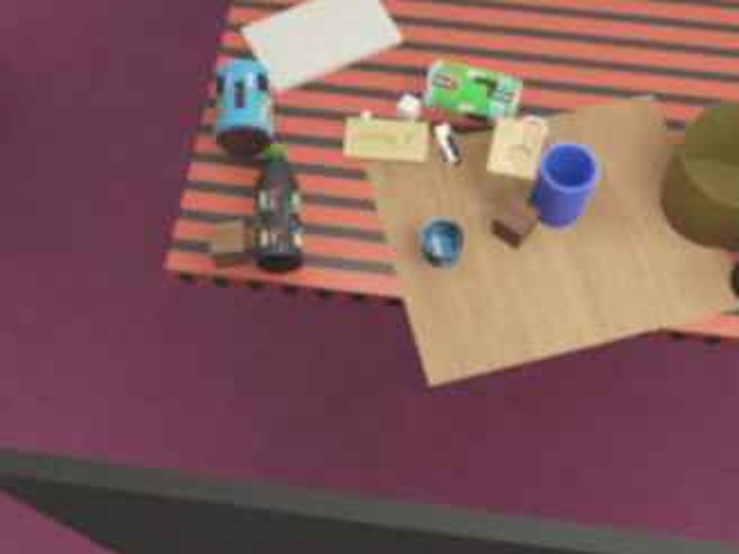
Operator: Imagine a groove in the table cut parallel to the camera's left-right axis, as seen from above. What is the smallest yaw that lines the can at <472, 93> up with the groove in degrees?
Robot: 17 degrees.
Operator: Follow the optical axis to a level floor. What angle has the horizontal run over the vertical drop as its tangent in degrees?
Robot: 25 degrees.
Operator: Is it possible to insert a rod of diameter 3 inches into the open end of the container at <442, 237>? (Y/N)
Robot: N.
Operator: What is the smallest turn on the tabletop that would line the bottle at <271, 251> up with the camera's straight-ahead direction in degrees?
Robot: 2 degrees.
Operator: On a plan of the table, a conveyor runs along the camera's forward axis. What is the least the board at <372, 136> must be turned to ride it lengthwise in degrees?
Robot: 83 degrees.
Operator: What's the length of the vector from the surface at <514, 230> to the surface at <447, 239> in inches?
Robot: 4 inches.
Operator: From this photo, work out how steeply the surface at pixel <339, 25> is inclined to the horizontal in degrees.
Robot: 0 degrees.
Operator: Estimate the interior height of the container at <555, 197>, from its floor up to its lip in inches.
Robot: 4 inches.
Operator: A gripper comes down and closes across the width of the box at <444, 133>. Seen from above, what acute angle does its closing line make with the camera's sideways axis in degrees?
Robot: 16 degrees.
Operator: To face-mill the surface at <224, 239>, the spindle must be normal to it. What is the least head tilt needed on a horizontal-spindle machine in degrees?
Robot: 89 degrees.
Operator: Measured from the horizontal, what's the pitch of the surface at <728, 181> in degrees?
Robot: 0 degrees.
